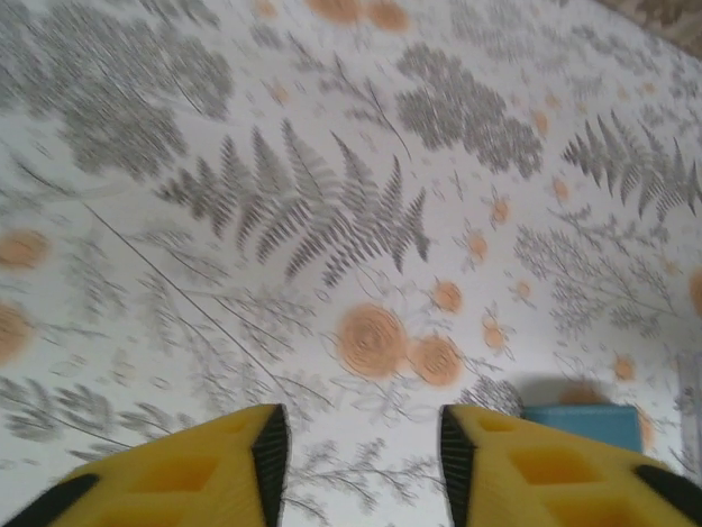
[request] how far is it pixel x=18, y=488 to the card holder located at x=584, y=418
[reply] I'd say 27.2 centimetres.
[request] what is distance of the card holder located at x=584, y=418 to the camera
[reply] It's about 24.1 centimetres away.
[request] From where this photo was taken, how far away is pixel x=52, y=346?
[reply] Pixel x=52, y=346 sits about 19.4 centimetres away.
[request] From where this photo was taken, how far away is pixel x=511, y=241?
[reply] Close to 29.4 centimetres.
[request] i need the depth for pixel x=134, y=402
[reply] Pixel x=134, y=402 sits about 19.7 centimetres away.
